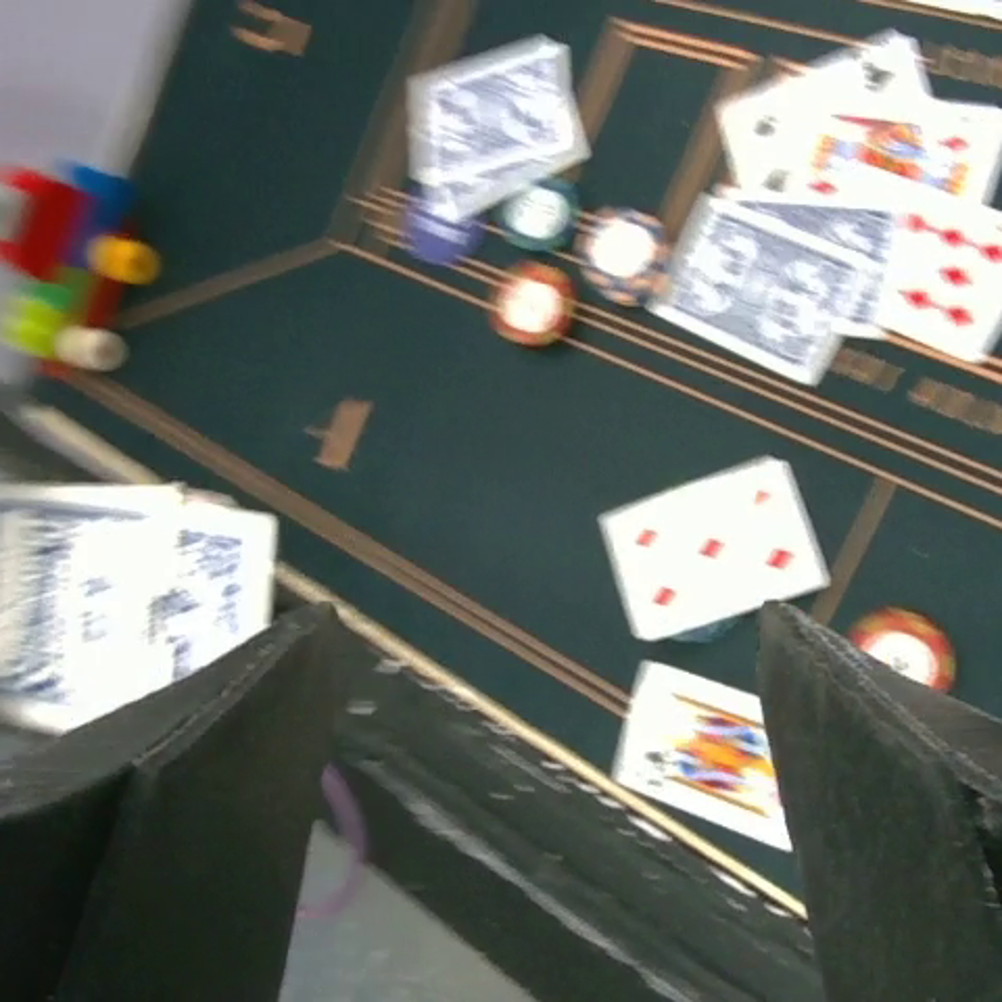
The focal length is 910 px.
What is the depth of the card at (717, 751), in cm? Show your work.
Physical size ≈ 6.3 cm
Edge pixels: (693, 813), (741, 692)
Size in the image = sqrt((741 - 693)^2 + (813 - 692)^2) = 130 px
Depth = focal length * physical size / size in the image = 910 * 6.3 / 130 = 44.1 cm
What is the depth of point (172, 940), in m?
0.085
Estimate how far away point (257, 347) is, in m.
0.563
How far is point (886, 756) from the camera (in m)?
0.093
